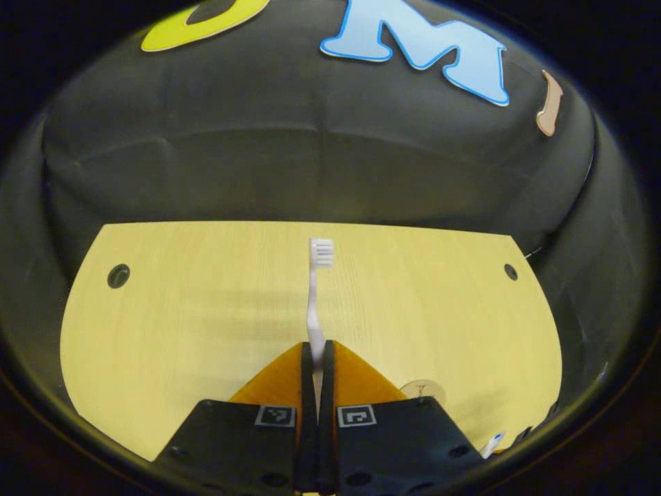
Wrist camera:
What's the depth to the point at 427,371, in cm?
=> The point at 427,371 sits about 25.6 cm away.
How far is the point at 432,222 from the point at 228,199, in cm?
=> Best guess: 48.8 cm.
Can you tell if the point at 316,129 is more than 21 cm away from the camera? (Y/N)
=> Y.
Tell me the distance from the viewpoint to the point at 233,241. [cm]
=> Estimated at 36.0 cm.
